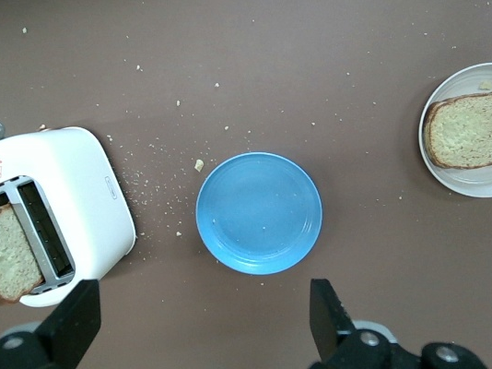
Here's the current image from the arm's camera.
Q1. Is the blue plate near 259,205 narrow enough for the jaws at an opening of 400 mm?
A1. yes

Q2. To end up at the toaster near 54,175, should the blue plate near 259,205 be nudged left or right?
A2. left

